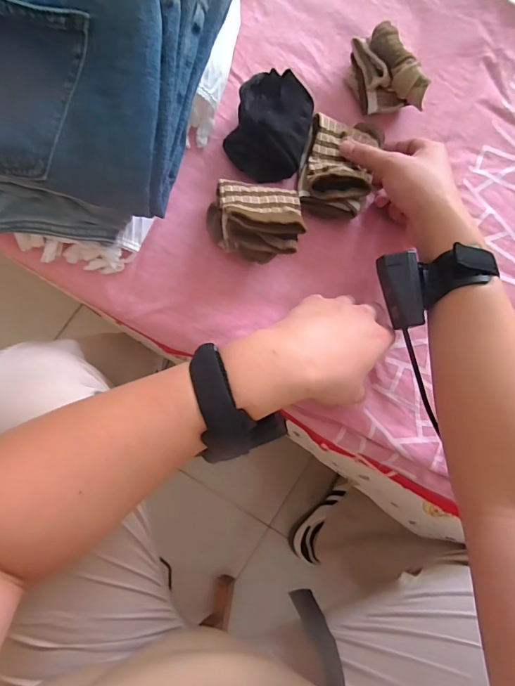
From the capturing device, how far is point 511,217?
19.62 inches

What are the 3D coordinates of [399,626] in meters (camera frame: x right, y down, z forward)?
(0.159, 0.316, 0.459)

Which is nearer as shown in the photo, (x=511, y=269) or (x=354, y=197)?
(x=354, y=197)

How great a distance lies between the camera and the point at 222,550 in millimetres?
906

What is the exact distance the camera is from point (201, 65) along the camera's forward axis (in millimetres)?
346

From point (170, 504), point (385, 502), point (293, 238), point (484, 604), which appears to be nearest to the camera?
point (484, 604)

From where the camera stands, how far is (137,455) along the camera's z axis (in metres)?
0.265

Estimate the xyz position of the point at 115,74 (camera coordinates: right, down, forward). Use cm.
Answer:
(-10.7, -20.3, 31.2)

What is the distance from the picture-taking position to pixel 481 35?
493 millimetres

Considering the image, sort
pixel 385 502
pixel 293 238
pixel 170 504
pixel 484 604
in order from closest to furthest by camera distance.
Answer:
pixel 484 604
pixel 293 238
pixel 385 502
pixel 170 504

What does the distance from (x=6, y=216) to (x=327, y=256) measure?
31.1 centimetres

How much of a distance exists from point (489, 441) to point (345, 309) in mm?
149

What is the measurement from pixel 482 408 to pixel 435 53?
1.432ft

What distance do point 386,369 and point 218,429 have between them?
0.244 metres

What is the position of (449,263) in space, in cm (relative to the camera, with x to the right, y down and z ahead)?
(16.8, -7.0, 36.0)

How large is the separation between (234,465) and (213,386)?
2.284ft

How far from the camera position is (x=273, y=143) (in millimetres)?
406

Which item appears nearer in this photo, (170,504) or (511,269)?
(511,269)

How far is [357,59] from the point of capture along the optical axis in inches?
17.56

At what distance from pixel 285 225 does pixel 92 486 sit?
0.901 feet

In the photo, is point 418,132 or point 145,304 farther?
point 418,132

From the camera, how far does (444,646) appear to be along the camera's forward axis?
0.420 metres

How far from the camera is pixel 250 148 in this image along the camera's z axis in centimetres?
41.3
